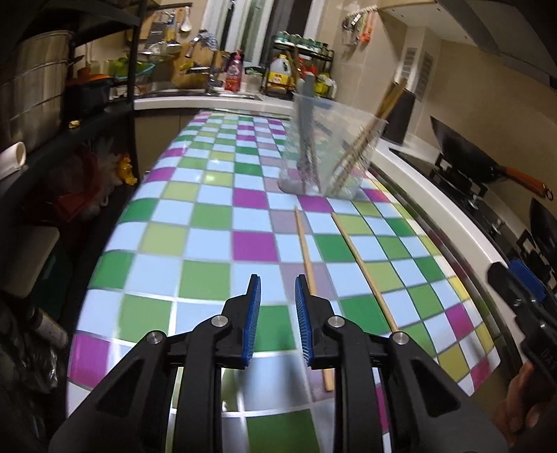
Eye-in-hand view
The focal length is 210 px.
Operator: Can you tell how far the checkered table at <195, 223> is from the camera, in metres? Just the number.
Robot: 0.239
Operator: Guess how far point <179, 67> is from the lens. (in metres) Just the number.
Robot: 0.825
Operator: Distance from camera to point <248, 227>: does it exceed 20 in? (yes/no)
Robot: No
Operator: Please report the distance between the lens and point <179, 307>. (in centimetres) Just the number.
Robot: 15.7
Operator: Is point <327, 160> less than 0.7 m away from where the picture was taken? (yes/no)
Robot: Yes
